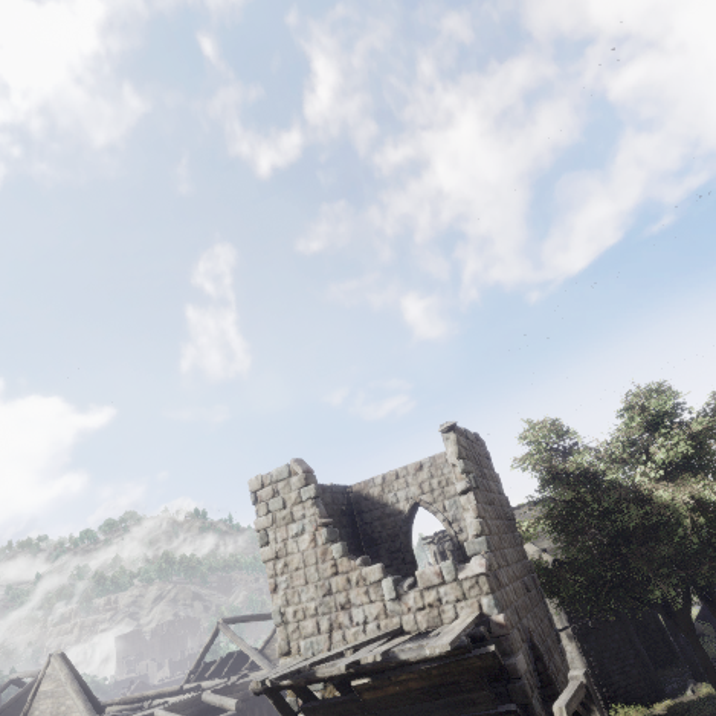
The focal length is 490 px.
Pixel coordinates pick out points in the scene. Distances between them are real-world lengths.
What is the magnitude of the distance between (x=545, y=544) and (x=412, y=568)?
10.9 metres

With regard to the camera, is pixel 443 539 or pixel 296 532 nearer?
pixel 296 532

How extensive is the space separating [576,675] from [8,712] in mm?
35592

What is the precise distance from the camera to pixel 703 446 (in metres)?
16.3

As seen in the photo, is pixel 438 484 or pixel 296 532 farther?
pixel 438 484

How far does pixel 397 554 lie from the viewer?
17.4 meters

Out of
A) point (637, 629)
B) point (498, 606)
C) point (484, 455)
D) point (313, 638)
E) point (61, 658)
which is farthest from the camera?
point (637, 629)

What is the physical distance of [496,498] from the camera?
50.5 feet

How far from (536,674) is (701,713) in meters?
12.6

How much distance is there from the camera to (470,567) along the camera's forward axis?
36.5 ft

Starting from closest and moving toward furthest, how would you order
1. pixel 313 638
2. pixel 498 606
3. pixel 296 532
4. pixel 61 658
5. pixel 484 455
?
pixel 498 606
pixel 313 638
pixel 296 532
pixel 484 455
pixel 61 658

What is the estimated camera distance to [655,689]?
20999 millimetres

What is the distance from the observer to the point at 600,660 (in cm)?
2138

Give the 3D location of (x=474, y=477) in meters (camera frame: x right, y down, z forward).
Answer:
(3.18, 3.51, 13.45)

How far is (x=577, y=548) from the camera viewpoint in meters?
16.7

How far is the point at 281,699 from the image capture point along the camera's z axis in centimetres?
1055

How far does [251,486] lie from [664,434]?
46.9 feet

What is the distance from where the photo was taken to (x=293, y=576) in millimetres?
12914

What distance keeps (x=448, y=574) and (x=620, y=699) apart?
54.1ft

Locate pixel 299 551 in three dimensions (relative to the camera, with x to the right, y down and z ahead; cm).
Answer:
(-162, 554, 1305)

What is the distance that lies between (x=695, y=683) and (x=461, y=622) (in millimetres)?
18842

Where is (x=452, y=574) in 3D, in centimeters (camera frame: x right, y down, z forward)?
(217, 521, 1113)

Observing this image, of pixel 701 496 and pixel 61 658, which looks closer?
pixel 701 496
